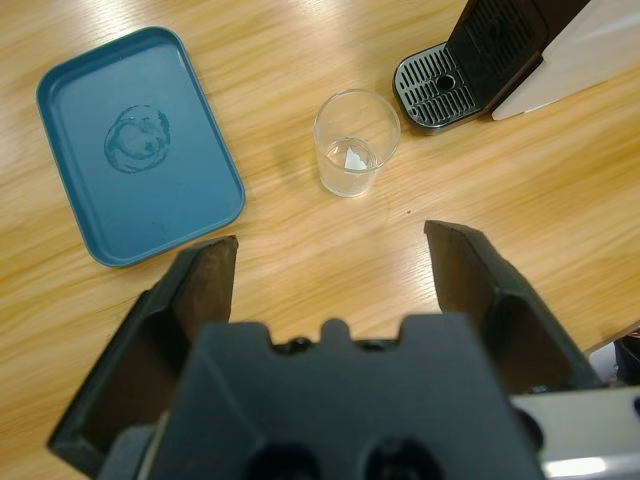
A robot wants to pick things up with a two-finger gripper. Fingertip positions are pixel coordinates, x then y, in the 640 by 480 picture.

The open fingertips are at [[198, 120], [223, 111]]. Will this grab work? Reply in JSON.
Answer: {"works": true}

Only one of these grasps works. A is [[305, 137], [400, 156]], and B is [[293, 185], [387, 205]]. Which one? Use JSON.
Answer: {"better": "A", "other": "slips"}

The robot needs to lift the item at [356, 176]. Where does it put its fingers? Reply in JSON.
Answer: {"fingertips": [[308, 125], [402, 149]]}

